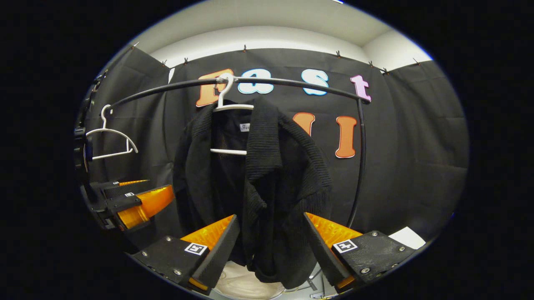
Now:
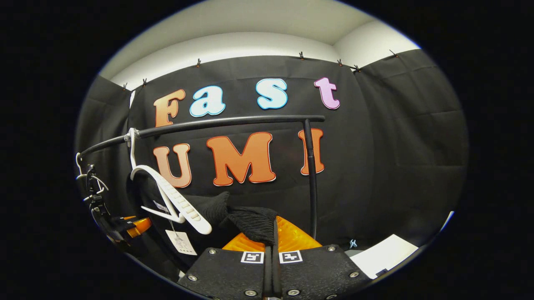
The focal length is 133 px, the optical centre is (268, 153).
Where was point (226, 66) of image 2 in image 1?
[273, 53]
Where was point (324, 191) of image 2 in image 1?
[352, 176]
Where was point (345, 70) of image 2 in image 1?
[376, 71]
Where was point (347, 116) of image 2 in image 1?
[377, 111]
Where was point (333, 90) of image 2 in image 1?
[365, 87]
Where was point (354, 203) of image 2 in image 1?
[374, 194]
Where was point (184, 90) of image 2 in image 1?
[232, 70]
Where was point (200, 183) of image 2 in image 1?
hidden
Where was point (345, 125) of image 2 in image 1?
[374, 119]
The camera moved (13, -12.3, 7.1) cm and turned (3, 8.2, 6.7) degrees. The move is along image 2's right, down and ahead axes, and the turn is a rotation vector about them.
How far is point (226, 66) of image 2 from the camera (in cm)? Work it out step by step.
Match in image 1: (273, 53)
Lens distortion: too large to triangulate
Depth by eye ≈ 74.5 cm
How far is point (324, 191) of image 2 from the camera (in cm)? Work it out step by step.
Match in image 1: (352, 176)
Lens distortion: too large to triangulate
Depth by eye ≈ 81.9 cm
